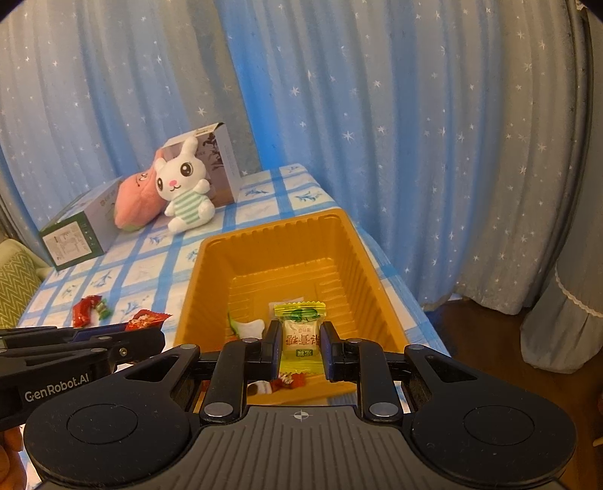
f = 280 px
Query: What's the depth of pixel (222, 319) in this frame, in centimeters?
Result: It's about 35.6cm away.
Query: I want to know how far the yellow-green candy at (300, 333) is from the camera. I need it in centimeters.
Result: That's 13.9cm.
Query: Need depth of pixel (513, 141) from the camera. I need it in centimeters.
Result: It's roughly 69.9cm from the lens.
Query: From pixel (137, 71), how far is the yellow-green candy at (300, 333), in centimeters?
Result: That's roughly 97.5cm.
